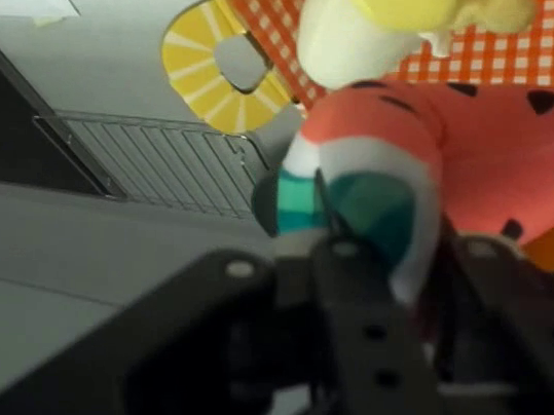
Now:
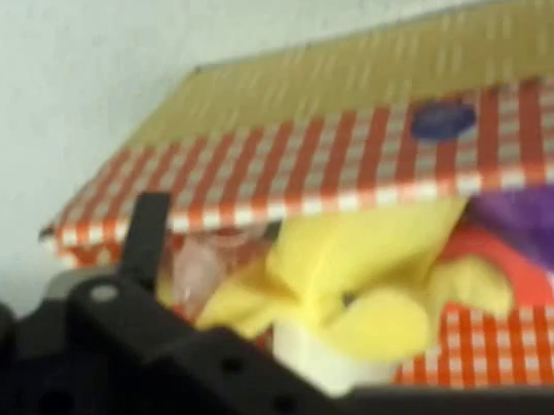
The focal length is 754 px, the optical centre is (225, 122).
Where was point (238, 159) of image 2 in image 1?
out of view
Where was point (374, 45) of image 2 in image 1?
out of view
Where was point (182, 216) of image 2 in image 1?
out of view
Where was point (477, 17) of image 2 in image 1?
out of view
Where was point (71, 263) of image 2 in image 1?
out of view
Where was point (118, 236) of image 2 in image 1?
out of view
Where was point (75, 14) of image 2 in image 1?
out of view
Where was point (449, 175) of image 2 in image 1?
out of view
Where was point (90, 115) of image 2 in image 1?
out of view
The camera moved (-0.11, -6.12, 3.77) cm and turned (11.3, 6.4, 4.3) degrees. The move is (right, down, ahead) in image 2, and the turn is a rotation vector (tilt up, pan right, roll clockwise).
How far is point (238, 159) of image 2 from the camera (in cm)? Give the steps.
Match in image 1: out of view, so can't triangulate
Depth ~ 23.8 cm
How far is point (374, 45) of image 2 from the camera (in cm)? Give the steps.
Match in image 1: out of view, so can't triangulate
Depth ~ 27.1 cm
